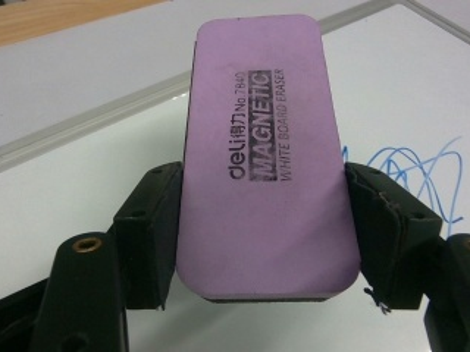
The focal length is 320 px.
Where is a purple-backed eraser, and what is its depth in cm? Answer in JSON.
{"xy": [268, 244], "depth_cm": 8.3}
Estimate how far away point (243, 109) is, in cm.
10.0
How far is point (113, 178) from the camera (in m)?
0.183
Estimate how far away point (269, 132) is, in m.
0.096
